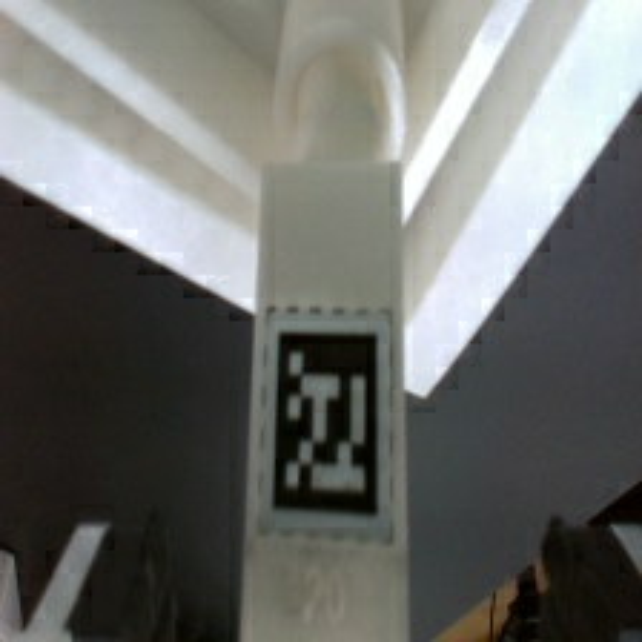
How much farther into the scene does the tabletop at 502,442 lie than the surface at 328,282 (inches)? Answer in a sentence.

The extra depth of the tabletop at 502,442 over the surface at 328,282 is 5.4 in.

How much farther into the scene does the surface at 253,290 lie than the surface at 308,417 (inches)? Answer in a sentence.

The extra depth of the surface at 253,290 over the surface at 308,417 is 2.2 in.

How much farther into the scene does the surface at 428,319 lie than the leg at 331,345 (inches)? Answer in a sentence.

The extra depth of the surface at 428,319 over the leg at 331,345 is 2.2 in.

How much farther into the scene does the surface at 439,491 lie than the surface at 27,98 (inches)? Answer in a sentence.

The extra depth of the surface at 439,491 over the surface at 27,98 is 5.5 in.

i need the depth for the surface at 597,288
(in inches) Answer in a sentence.

Judging by eye, the surface at 597,288 is 7.0 in from the camera.

how far is it the leg at 331,345 to the surface at 597,288
(in inches) Answer in a sentence.

The actual distance between the leg at 331,345 and the surface at 597,288 is close to 5.3 in.

The surface at 308,417 and the surface at 428,319: distance (inches)? Answer in a sentence.

distance from the surface at 308,417 to the surface at 428,319 is roughly 2.7 in

